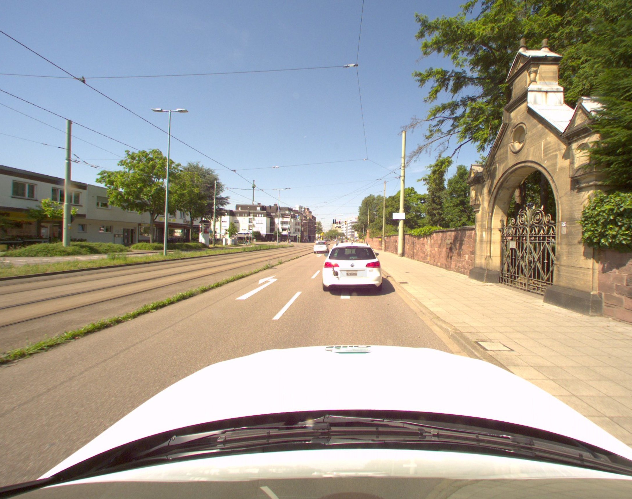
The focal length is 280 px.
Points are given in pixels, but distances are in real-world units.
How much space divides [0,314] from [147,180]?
31.1 m

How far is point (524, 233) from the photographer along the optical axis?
7.46 metres

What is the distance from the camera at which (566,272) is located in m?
5.60

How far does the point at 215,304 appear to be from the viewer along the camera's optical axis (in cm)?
709

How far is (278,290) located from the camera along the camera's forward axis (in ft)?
29.0

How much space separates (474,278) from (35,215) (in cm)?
3491

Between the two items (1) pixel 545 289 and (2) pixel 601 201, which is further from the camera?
(1) pixel 545 289

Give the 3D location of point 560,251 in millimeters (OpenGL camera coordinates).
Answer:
(5421, -41, -5687)

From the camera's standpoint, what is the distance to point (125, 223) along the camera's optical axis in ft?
136

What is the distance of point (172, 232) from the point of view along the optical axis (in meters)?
61.5

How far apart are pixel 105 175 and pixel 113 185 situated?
1230 mm

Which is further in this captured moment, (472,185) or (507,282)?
(472,185)

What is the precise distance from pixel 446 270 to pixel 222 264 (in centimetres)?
1218

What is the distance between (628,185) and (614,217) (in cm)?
63

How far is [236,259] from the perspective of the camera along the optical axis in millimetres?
20954

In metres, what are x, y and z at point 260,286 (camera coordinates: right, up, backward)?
(-1.80, -1.20, -9.68)

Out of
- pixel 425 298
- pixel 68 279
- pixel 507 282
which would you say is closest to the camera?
pixel 425 298

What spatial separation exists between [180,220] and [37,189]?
2241 centimetres

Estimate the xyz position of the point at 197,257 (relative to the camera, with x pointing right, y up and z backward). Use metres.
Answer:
(-8.76, -0.54, -22.19)

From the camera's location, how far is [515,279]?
948 cm

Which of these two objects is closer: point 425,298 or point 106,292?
point 425,298

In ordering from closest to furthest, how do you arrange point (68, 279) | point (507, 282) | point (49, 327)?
point (49, 327) < point (507, 282) < point (68, 279)

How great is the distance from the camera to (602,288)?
15.7 ft
